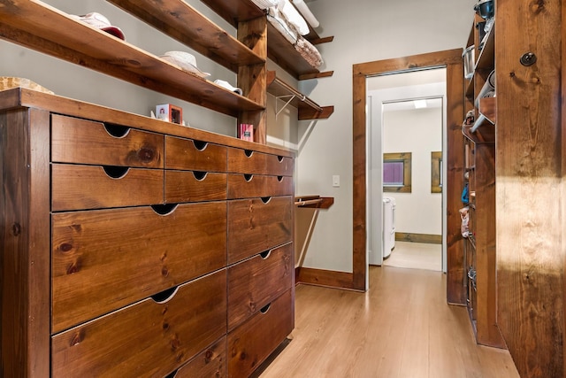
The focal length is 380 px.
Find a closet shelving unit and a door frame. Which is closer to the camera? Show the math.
Closet shelving unit: at (480, 196), depth ≈ 253.6 cm
Door frame: at (450, 164), depth ≈ 340.6 cm
Comparison: 253.6 < 340.6
Closer to the camera: closet shelving unit
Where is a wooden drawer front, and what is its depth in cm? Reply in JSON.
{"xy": [129, 255], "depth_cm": 145.3}
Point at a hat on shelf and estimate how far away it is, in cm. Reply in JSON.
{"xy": [100, 24], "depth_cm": 166.2}
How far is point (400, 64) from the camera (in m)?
3.56
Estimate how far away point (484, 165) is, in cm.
252.5
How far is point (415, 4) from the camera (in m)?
3.51
